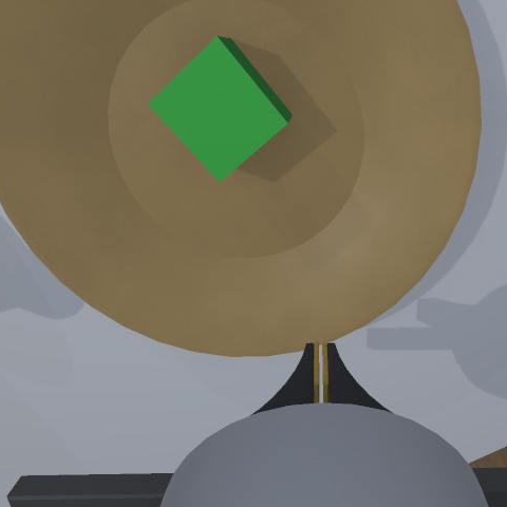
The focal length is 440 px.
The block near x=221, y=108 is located 87 mm from the end effector's fingertips.
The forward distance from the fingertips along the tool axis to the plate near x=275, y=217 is 57 mm.
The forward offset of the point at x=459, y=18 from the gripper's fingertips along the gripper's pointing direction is 34 mm.
